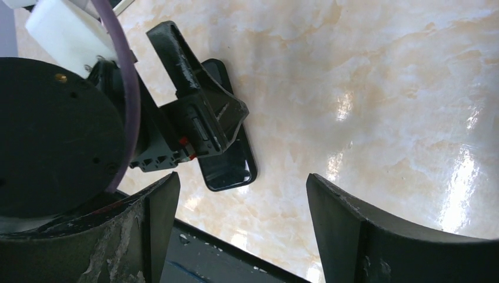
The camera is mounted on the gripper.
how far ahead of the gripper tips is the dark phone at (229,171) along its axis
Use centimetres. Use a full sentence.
Ignoring sideways offset, the dark phone at (229,171) is ahead of the fingertips along the approach axis by 9.0 centimetres.

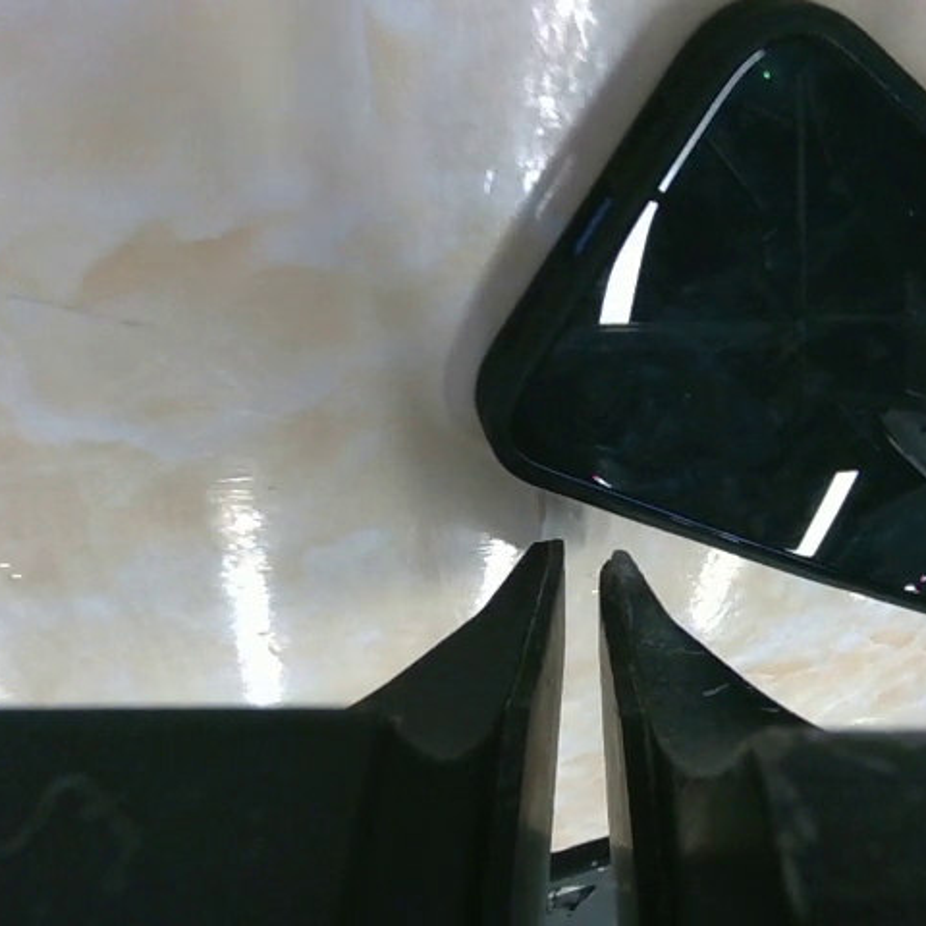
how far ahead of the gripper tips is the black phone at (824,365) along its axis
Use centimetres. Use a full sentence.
Ignoring sideways offset, the black phone at (824,365) is ahead of the fingertips along the approach axis by 1.7 centimetres.

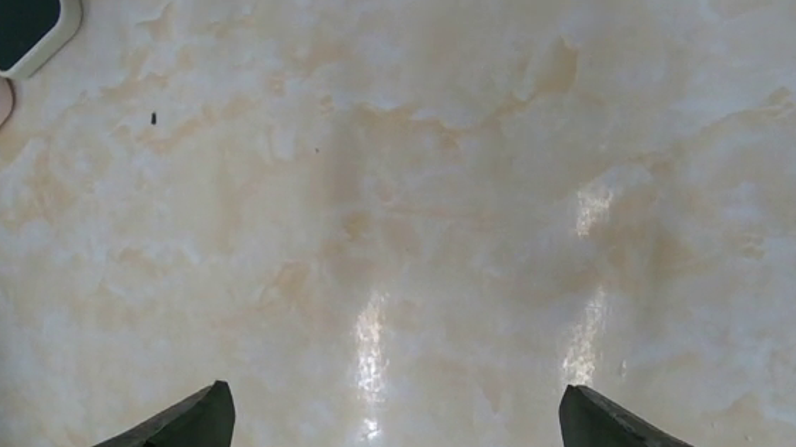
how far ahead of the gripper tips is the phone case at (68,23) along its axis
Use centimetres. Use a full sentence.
Ignoring sideways offset, the phone case at (68,23) is ahead of the fingertips along the approach axis by 26.2 centimetres.

